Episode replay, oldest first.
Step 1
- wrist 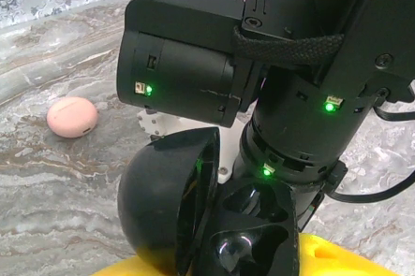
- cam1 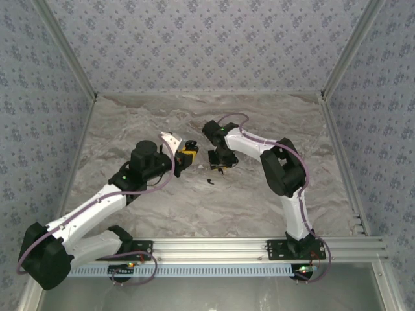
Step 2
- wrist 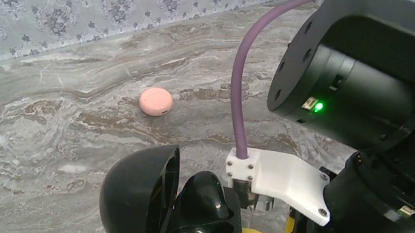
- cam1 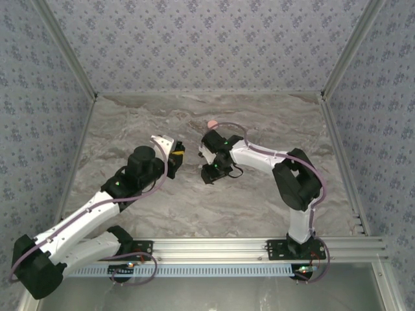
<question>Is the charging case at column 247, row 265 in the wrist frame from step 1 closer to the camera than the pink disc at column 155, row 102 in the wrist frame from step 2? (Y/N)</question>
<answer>Y</answer>
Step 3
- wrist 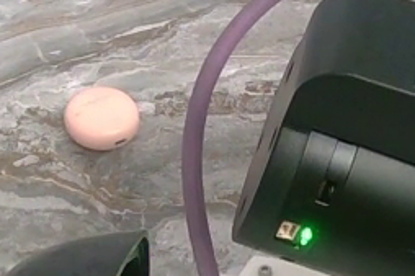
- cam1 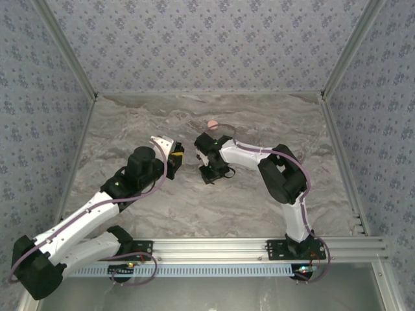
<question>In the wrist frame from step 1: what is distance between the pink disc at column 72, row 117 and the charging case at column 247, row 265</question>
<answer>35.1 cm</answer>
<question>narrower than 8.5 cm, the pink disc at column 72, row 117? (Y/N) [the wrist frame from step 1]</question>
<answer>Y</answer>
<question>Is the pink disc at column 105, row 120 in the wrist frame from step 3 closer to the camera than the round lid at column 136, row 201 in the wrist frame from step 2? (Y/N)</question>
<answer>N</answer>
